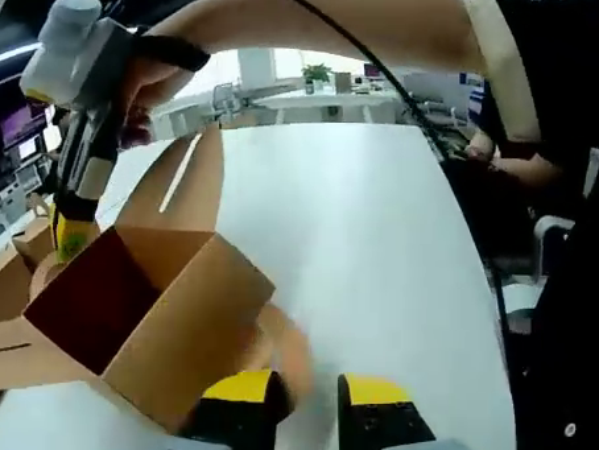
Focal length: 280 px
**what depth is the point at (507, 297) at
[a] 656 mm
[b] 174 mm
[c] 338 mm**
[c]

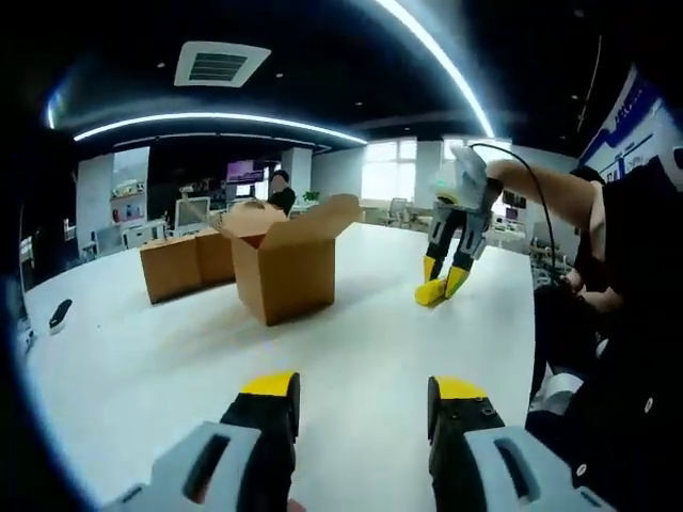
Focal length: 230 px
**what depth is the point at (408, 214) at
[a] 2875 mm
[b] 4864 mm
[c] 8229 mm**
[b]

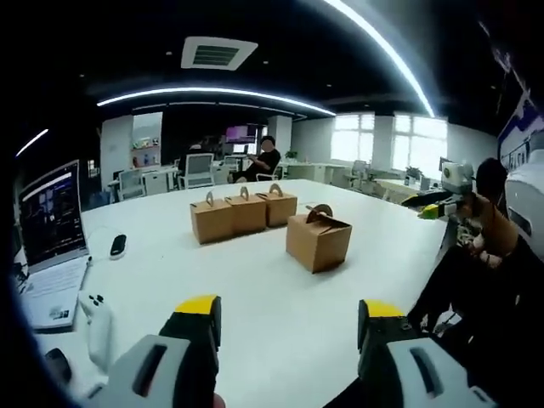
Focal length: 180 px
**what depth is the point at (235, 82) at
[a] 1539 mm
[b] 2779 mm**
[b]

